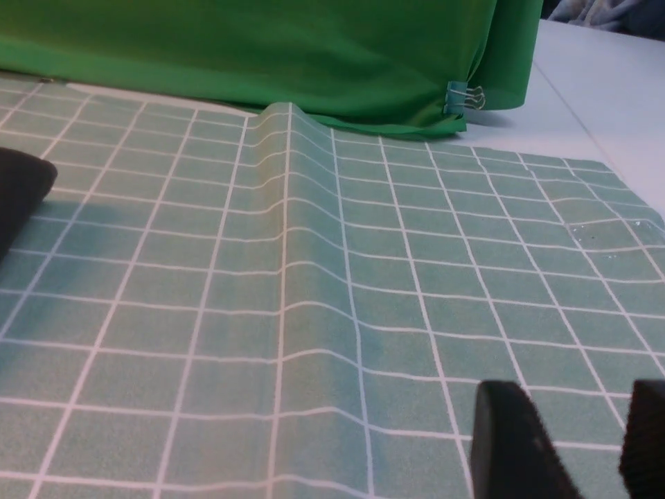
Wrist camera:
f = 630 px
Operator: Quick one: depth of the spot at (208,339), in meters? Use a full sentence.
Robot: The camera sees the spot at (208,339) at a depth of 0.353 m.
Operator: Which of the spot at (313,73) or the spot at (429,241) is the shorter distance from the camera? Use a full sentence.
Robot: Between the spot at (429,241) and the spot at (313,73), the nearer to the camera turns out to be the spot at (429,241).
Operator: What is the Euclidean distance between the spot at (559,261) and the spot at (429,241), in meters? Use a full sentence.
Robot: The segment joining the spot at (559,261) and the spot at (429,241) has a length of 0.103 m.
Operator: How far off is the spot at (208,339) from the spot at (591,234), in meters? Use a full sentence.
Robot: The spot at (591,234) and the spot at (208,339) are 0.345 m apart.
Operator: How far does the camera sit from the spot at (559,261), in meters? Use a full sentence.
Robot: In this image, the depth of the spot at (559,261) is roughly 0.486 m.
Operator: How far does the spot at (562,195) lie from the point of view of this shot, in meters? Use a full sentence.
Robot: Seen from the camera, the spot at (562,195) lies at a depth of 0.585 m.
